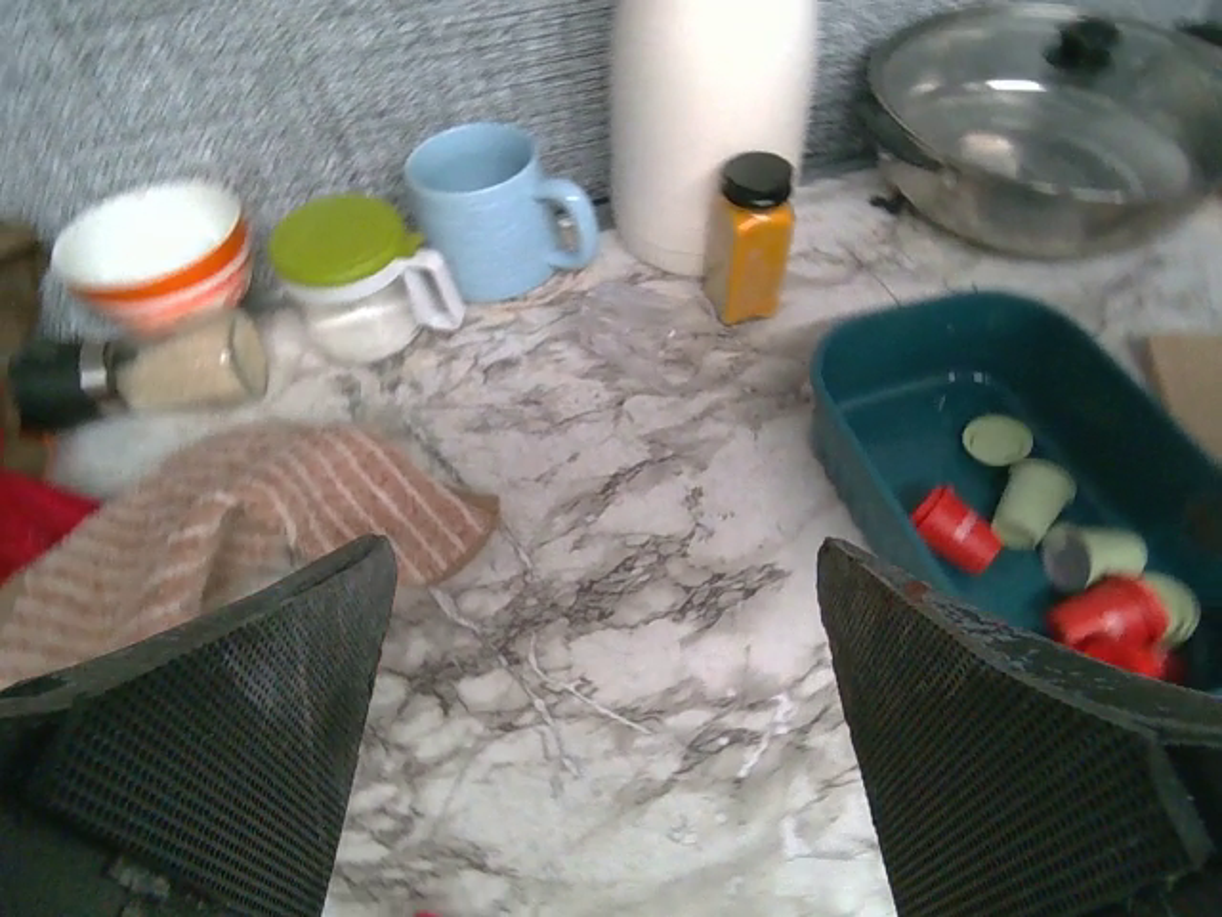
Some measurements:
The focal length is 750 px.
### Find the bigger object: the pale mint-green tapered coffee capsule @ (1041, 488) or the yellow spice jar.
the yellow spice jar

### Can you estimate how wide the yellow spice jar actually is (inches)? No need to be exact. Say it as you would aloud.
two inches

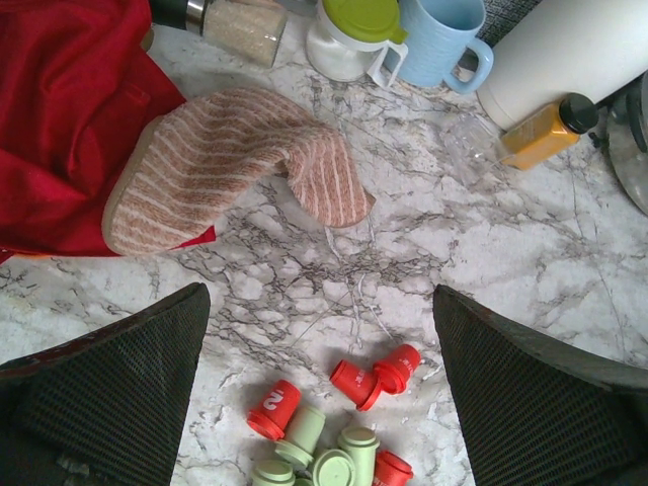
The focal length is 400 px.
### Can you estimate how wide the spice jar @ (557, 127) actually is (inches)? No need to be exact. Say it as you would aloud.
two inches

